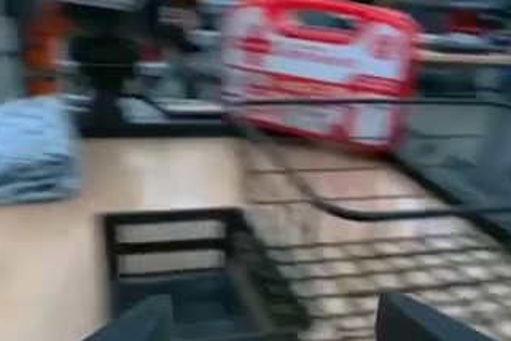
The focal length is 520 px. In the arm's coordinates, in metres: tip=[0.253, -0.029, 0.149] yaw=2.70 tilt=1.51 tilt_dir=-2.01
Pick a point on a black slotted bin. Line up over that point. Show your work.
Black slotted bin: at (187, 255)
Going straight down, the gripper lands: below the picture
Offset right in the picture ≈ -0.036 m
Offset up in the picture ≈ 0.274 m
Picture right, in the arm's axes = (cos(yaw), sin(yaw)) = (cos(2.70), sin(2.70)) = (-0.904, 0.427)
Picture up, in the arm's axes = (-sin(yaw), cos(yaw)) = (-0.427, -0.904)
Move = offset right * picture right + offset up * picture up = -0.036 * (-0.904, 0.427) + 0.274 * (-0.427, -0.904) = (-0.084, -0.263) m
Target = tip + move = (0.253, -0.029) + (-0.084, -0.263) = (0.169, -0.292) m
Distance to move = sqrt((-0.084)^2 + (-0.263)^2) = 0.276 m
Lined up already (within 0.02 m)? 0.276 >= 0.02, so no
